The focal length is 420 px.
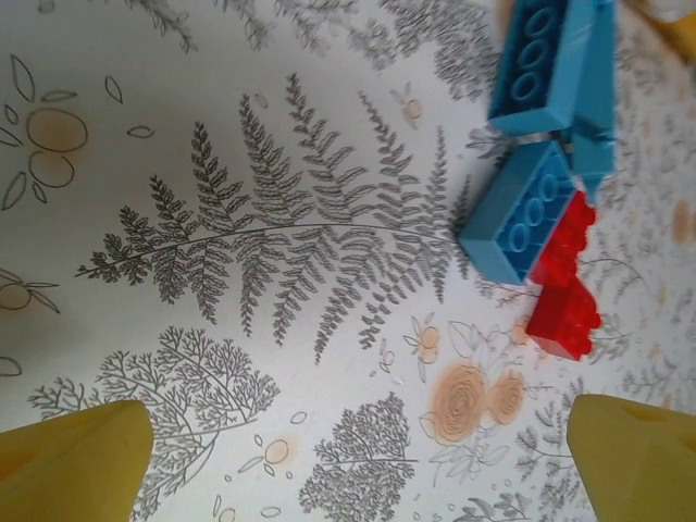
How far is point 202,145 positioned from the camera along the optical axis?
0.129 m

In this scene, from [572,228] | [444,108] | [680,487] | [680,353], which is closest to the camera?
[680,487]

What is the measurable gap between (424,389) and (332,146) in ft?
0.380

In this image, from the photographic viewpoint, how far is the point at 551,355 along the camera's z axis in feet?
0.841

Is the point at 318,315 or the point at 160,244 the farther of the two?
the point at 318,315

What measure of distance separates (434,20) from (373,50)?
0.038m

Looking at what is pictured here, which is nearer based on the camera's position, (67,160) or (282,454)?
(67,160)

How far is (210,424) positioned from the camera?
137 mm

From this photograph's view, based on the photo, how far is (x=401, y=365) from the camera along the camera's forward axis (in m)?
0.185

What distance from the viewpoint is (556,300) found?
0.763ft

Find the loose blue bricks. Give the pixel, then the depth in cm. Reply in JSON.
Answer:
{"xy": [518, 212], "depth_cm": 19.1}

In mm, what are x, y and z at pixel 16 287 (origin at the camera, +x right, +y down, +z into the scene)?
(-84, 7, 106)

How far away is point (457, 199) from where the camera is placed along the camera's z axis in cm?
19.6

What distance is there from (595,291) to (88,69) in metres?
0.297

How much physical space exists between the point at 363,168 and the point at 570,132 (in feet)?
0.426

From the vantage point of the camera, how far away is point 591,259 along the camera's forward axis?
0.275 metres

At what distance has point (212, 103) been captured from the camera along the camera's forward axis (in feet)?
0.424

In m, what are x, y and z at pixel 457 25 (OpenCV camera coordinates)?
(0.047, -0.105, 0.186)
